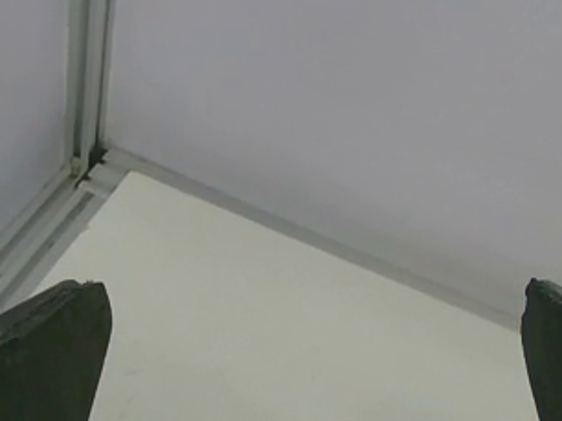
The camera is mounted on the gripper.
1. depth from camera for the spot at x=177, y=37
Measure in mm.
About 656 mm from the camera.
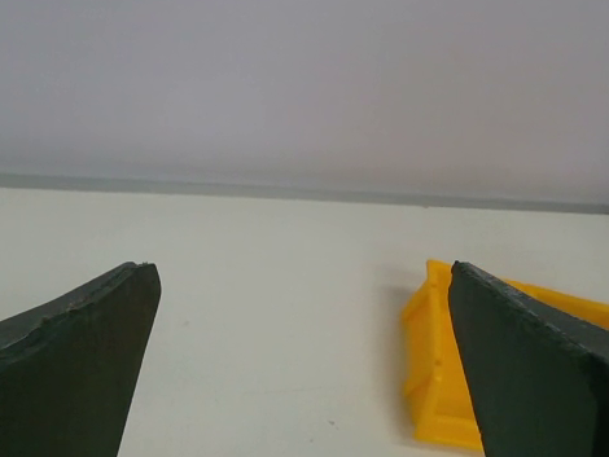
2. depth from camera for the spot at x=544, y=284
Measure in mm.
About 699 mm from the camera.
